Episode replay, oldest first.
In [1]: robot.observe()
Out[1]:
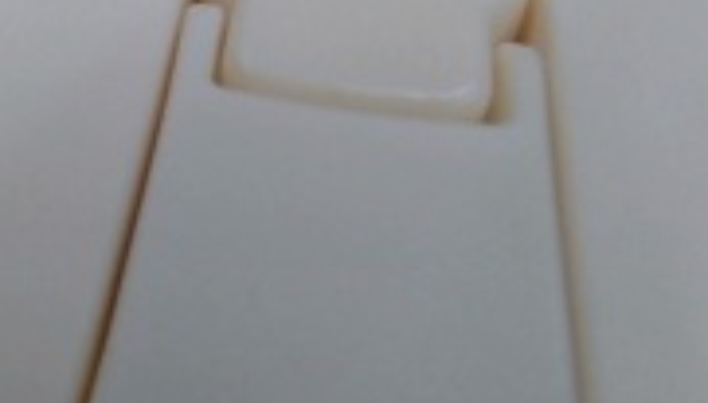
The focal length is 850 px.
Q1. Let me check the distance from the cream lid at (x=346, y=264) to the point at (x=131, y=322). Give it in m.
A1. 0.016 m.

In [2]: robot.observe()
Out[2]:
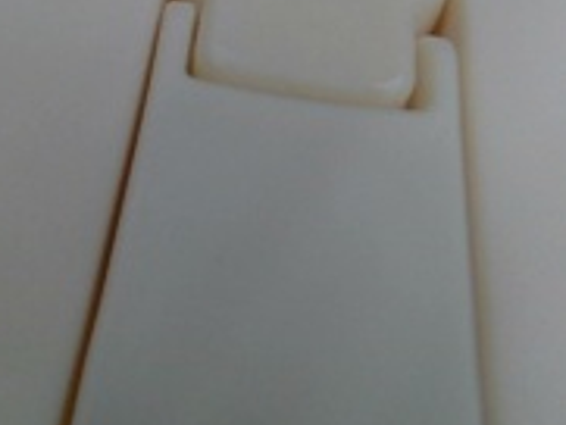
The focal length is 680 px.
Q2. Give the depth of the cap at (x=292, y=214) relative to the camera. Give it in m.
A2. 0.061 m.

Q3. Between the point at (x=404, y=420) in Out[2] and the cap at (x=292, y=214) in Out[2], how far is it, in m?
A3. 0.018 m.

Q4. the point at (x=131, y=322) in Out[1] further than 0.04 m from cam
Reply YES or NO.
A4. YES.

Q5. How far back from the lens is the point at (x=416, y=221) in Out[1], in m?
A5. 0.064 m.

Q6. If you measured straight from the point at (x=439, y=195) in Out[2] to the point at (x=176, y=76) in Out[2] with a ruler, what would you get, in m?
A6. 0.027 m.

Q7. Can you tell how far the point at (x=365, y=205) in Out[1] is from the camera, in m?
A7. 0.064 m.

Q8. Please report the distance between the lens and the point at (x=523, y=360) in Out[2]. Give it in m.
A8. 0.060 m.

